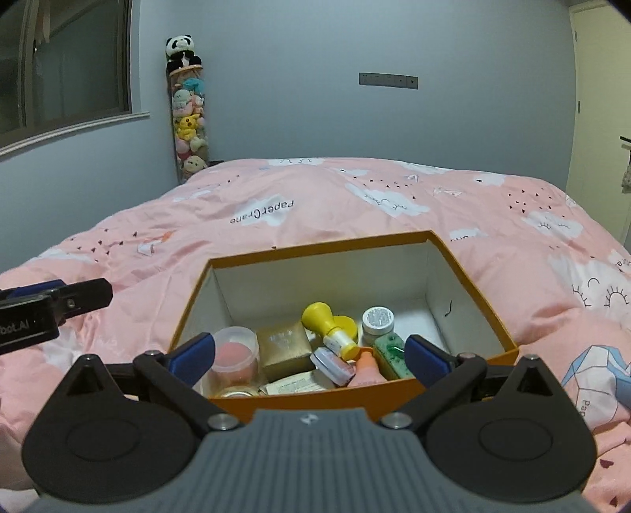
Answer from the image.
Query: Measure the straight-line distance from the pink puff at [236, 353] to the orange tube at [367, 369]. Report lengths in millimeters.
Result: 144 millimeters
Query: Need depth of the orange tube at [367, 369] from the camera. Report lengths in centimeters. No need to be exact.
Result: 30 centimeters
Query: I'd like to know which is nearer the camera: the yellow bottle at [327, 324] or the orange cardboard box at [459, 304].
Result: the orange cardboard box
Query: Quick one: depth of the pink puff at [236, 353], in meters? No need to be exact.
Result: 0.31 meters
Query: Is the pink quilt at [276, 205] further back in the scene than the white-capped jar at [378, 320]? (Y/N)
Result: Y
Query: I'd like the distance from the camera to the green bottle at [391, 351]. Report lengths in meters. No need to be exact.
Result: 0.30 meters
